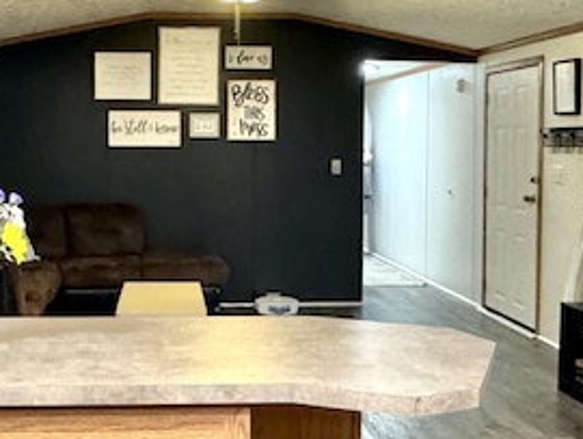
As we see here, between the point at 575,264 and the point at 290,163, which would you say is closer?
the point at 575,264

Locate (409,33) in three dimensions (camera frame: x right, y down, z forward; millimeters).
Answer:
(962, -1541, 7713)

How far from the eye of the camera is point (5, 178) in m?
7.52

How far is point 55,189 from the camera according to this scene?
7552 mm

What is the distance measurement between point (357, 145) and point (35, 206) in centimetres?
277

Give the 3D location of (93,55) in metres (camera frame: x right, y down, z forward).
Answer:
(-1.65, -1.38, 7.54)

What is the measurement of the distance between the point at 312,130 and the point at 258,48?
2.74 feet

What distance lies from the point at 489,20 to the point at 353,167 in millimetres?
2015

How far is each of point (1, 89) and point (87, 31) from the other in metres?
0.87

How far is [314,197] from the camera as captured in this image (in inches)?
313

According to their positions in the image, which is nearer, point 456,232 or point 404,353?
point 404,353

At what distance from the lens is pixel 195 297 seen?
17.5 feet

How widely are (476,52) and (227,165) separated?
227 cm

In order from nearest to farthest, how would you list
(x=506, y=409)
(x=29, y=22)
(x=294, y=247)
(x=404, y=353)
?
(x=404, y=353), (x=506, y=409), (x=29, y=22), (x=294, y=247)

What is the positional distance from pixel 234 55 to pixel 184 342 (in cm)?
585

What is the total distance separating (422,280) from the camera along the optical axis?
30.8 ft

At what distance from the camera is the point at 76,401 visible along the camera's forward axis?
1761mm

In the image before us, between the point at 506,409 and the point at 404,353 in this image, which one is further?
the point at 506,409

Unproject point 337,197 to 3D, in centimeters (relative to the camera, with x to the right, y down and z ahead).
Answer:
(39, -19, 798)

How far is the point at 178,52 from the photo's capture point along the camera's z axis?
7620 mm

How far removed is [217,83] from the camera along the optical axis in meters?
7.72

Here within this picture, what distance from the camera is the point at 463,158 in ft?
26.9

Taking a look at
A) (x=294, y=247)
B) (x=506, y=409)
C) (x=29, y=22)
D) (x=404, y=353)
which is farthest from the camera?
(x=294, y=247)
